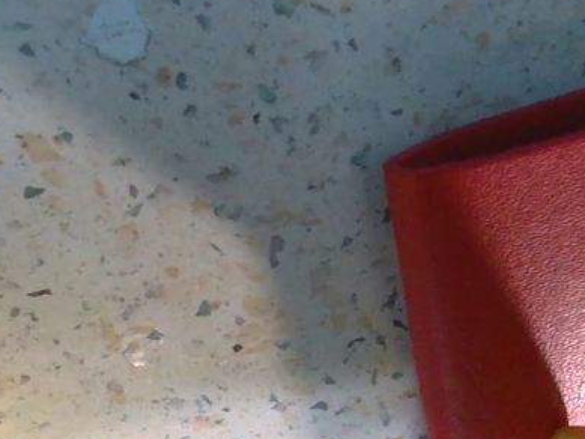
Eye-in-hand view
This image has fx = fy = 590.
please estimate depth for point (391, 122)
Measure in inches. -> Roughly 3.3 in.
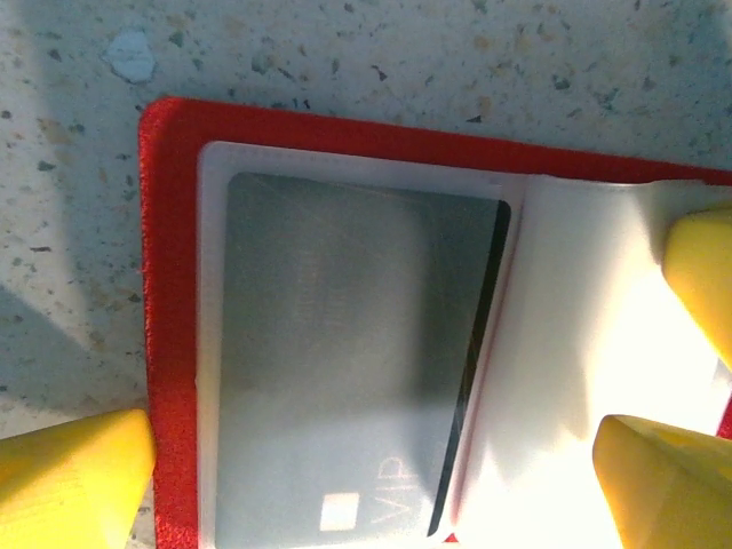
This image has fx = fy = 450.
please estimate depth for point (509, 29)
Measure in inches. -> Roughly 3.4 in.
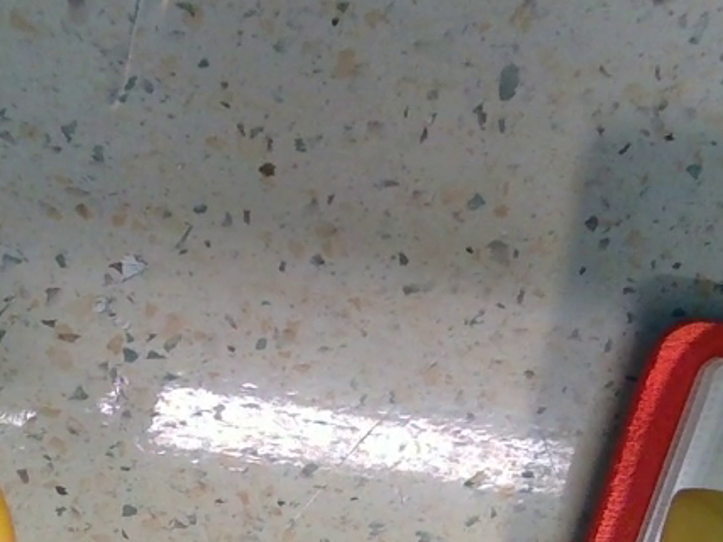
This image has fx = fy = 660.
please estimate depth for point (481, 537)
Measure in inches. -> Roughly 5.4 in.
